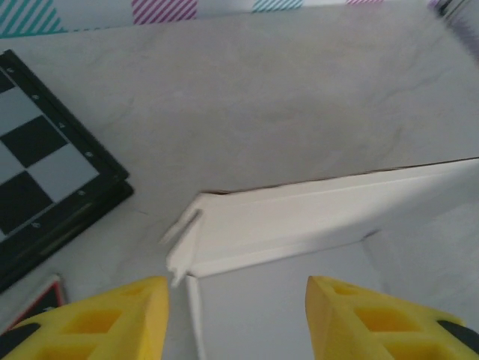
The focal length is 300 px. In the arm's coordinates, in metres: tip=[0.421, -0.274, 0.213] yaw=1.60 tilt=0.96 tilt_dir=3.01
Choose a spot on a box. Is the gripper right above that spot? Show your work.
Box: pixel (248, 249)
Where the gripper would land: (189, 320)
Error right in the picture ≈ 0.043 m
Error up in the picture ≈ 0.053 m
Picture right, in the arm's axes = (cos(yaw), sin(yaw)) = (cos(1.60), sin(1.60)) = (-0.029, 1.000)
Picture up, in the arm's axes = (-sin(yaw), cos(yaw)) = (-1.000, -0.029)
Move = error right · picture right + error up · picture up = 0.043 · (-0.029, 1.000) + 0.053 · (-1.000, -0.029) = (-0.054, 0.041) m
Target = tip + move = (0.421, -0.274) + (-0.054, 0.041) = (0.367, -0.233) m
Length of the move = √((-0.054)² + 0.041²) = 0.068 m
Lined up (within 0.02 m)? 0.068 ≥ 0.02, so no
